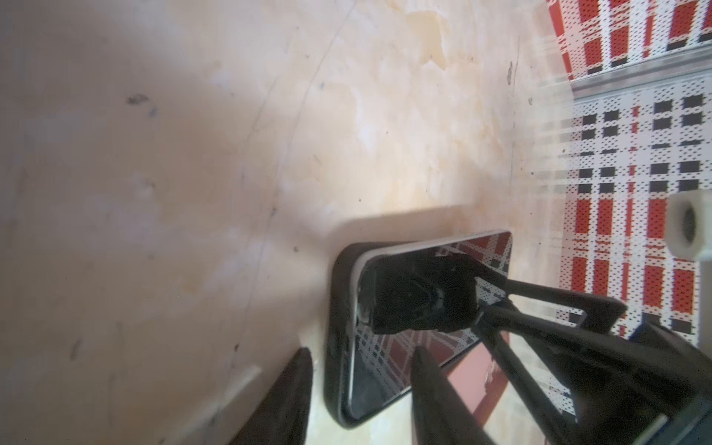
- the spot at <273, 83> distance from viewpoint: 8.4 cm
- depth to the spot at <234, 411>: 8.1 cm
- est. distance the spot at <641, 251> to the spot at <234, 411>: 67.6 cm
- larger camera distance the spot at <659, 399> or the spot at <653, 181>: the spot at <653, 181>
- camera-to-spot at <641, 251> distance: 46.2 cm
